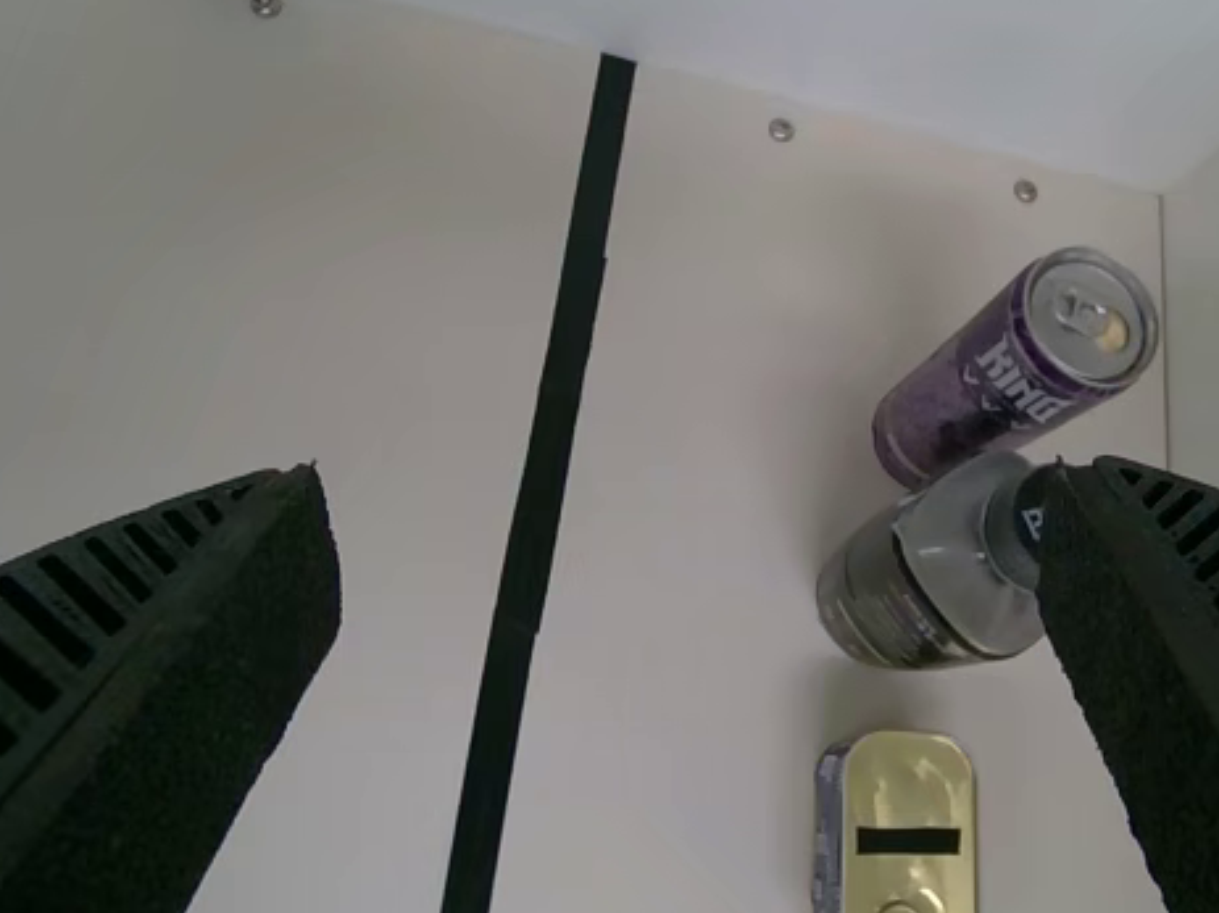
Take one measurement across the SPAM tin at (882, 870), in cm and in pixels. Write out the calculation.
Actual span ~ 6.3 cm
Edge pixels: (817, 870), (978, 870)
Span in the image = 978 - 817 = 161 px
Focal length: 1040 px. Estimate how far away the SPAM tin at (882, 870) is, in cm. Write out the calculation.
Depth = focal length * actual span / span in the image = 1040 * 6.3 / 161 = 40.7 cm
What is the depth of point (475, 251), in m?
0.479
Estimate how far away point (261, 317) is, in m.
0.445
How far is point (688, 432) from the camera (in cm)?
47.7
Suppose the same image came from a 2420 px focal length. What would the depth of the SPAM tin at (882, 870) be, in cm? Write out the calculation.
Depth = focal length * actual span / span in the image = 2420 * 6.3 / 161 = 94.7 cm
